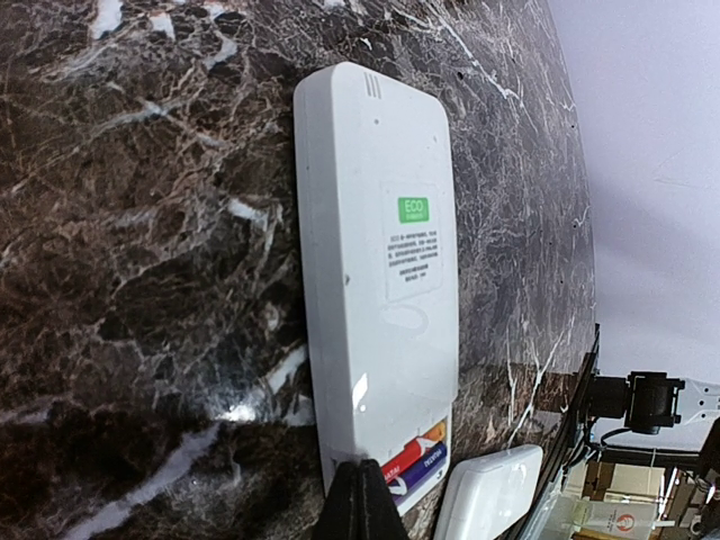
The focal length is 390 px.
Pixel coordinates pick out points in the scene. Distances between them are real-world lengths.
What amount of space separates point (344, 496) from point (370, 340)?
3.7 centimetres

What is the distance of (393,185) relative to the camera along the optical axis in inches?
3.78

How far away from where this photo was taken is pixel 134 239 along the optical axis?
0.07m

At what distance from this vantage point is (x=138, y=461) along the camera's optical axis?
0.210ft

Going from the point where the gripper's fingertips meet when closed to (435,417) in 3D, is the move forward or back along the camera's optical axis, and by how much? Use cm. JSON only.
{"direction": "forward", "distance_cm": 2.4}

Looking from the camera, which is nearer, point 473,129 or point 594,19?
point 473,129

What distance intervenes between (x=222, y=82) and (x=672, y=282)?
0.76 meters

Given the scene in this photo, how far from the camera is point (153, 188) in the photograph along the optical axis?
2.73 inches

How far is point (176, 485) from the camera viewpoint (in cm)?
6.9

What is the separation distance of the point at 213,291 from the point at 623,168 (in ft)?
2.40

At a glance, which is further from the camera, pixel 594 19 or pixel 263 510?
pixel 594 19

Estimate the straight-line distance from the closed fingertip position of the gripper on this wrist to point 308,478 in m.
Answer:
0.02

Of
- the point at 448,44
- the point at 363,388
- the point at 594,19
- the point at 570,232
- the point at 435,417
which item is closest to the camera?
the point at 363,388

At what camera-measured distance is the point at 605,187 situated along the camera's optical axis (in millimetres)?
584

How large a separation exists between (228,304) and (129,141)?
4.1 centimetres

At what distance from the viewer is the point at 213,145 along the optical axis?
0.08 meters

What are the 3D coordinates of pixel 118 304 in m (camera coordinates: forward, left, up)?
(0.064, 0.044, -0.006)

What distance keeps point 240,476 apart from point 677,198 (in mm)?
756

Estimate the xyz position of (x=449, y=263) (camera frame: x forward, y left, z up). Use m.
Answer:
(0.116, -0.030, 0.002)

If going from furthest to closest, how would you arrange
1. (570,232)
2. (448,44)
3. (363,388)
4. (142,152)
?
(570,232) > (448,44) > (363,388) > (142,152)

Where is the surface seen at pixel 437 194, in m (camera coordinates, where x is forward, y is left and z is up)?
(0.110, -0.025, 0.023)

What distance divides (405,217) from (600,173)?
675 millimetres

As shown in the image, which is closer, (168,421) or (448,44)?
(168,421)

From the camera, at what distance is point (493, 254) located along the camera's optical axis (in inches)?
7.75

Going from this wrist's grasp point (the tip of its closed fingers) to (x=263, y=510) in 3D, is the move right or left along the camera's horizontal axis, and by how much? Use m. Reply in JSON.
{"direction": "left", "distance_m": 0.025}

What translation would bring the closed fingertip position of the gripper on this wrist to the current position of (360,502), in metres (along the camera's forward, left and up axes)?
(-0.021, 0.000, 0.005)

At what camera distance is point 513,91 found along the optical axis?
249mm
